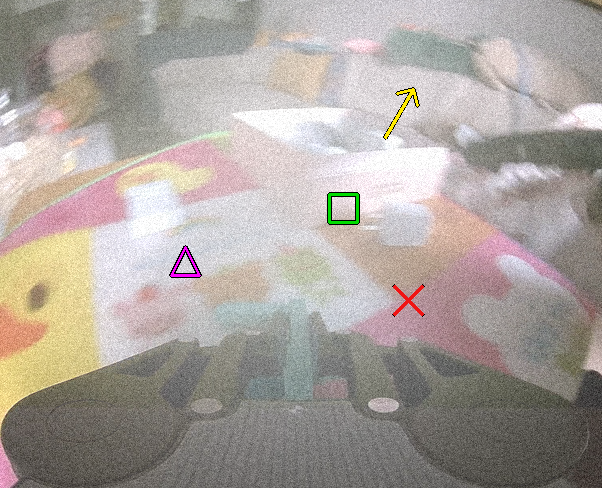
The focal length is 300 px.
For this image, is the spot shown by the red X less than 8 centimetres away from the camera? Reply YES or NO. NO
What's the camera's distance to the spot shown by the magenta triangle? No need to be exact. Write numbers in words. Twenty-two centimetres
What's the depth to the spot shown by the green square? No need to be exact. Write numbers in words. Twenty-eight centimetres
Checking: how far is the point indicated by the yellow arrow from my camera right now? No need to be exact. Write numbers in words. Ninety-nine centimetres
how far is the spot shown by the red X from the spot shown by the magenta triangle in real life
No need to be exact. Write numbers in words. Seventeen centimetres
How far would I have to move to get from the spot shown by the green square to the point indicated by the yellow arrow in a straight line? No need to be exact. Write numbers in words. Ninety-eight centimetres
